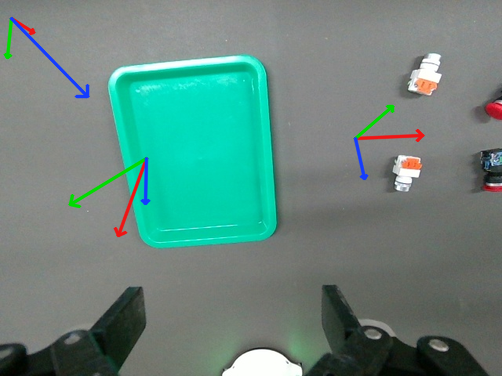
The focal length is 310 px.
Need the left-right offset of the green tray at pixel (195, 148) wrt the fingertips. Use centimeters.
left 9.7 cm
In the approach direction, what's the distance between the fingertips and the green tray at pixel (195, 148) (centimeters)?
about 40.7 cm
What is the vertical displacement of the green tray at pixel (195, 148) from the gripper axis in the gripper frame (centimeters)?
up 10.6 cm
